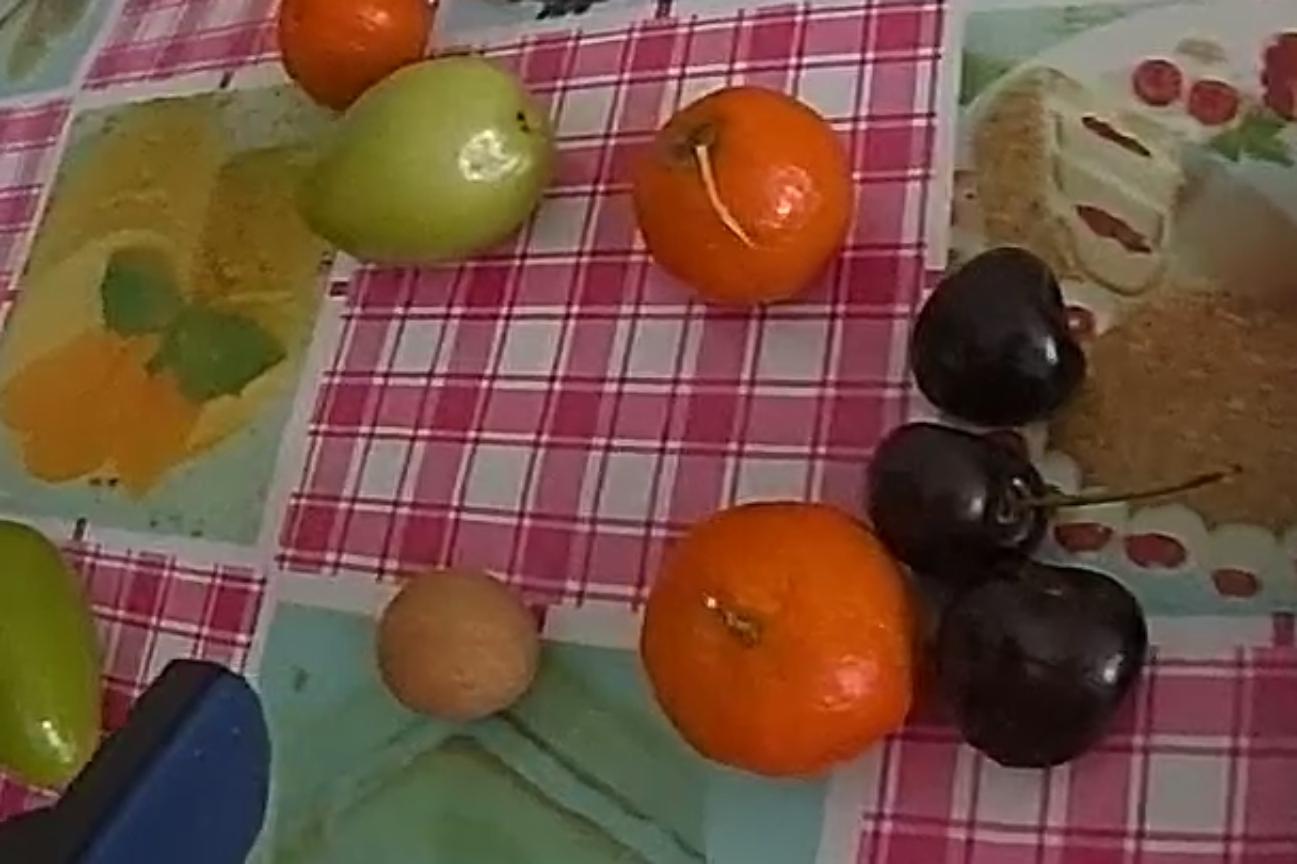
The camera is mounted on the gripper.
Suppose you tipped the photo onto its side so its top edge faced right. Which of the tangerine seen at (x=779, y=615) or the green fruit seen at (x=436, y=163) would sit nearer the left edge? Answer in JSON.
Answer: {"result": "the tangerine"}
In a mirror-image copy of the picture, is the green fruit seen at (x=436, y=163) farther left than the tangerine seen at (x=779, y=615)? Answer in JSON.
Answer: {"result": "no"}
If you reflected this image in a mirror held along its bottom edge, would the reflection show the tangerine seen at (x=779, y=615) to the right or left of the brown round fruit seen at (x=459, y=634)? Answer in JSON.
Answer: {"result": "right"}
Imagine wiping the image blank with a sideways stroke beginning at the right border. Does the green fruit seen at (x=436, y=163) vanish ahead of the centre point? Answer in JSON.
Answer: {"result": "no"}
